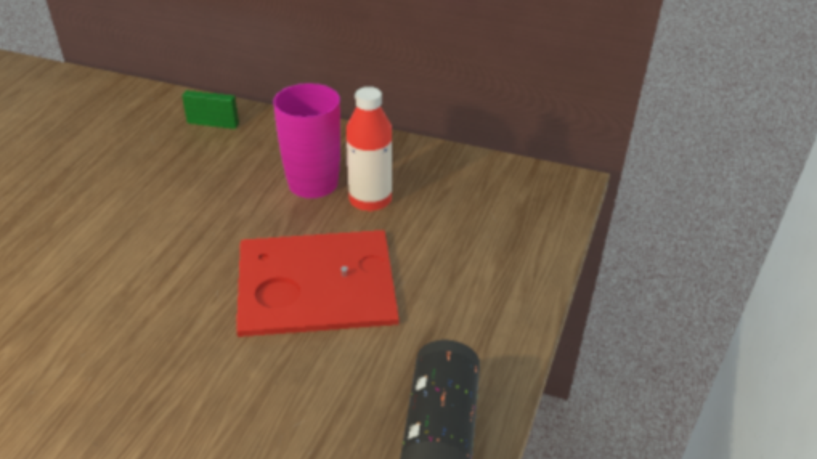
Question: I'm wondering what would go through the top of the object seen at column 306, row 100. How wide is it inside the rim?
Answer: 78 millimeters

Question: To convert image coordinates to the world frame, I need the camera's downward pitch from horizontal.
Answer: 39 degrees

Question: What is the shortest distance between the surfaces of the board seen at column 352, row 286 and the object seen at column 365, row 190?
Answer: 52 millimeters

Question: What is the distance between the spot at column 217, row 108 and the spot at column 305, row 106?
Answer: 183 millimeters

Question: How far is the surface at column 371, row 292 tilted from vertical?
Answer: 90 degrees

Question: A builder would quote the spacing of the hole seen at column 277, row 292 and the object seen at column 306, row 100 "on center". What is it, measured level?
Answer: 224 millimeters

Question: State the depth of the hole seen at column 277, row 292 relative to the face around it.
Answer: 8 millimeters

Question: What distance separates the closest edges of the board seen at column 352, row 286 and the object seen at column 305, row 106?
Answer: 85 millimeters

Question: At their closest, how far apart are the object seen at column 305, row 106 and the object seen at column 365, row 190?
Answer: 16 millimeters

